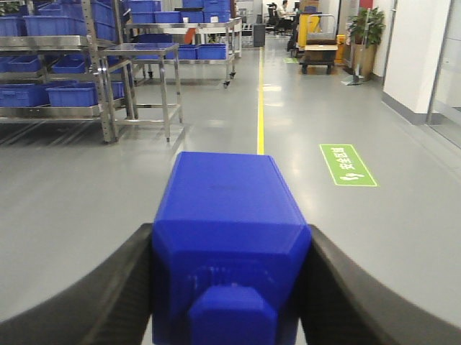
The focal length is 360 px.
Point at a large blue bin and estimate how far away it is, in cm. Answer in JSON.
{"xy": [231, 230], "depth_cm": 10.3}
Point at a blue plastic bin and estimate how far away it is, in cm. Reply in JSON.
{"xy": [11, 25], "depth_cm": 265.1}
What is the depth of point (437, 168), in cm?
255.5
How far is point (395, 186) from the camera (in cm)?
231.5
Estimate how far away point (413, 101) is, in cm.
345.8
